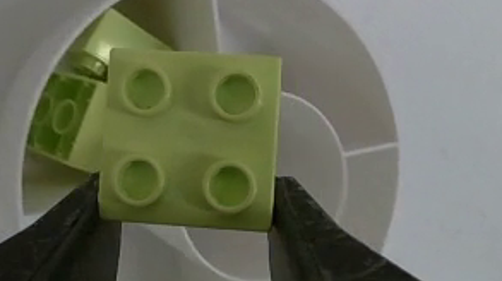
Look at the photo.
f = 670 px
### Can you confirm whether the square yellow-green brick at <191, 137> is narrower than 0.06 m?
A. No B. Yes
B

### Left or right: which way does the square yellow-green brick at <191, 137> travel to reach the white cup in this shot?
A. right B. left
A

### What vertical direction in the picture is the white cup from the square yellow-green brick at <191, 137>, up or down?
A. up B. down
A

